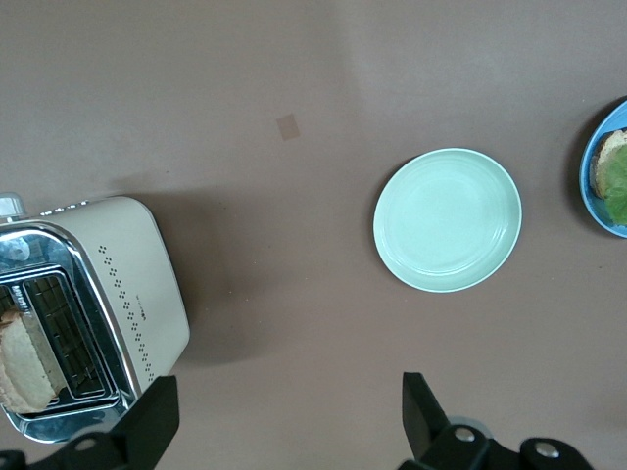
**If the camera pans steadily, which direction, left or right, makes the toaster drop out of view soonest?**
Right.

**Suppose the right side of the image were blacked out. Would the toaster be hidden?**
No.

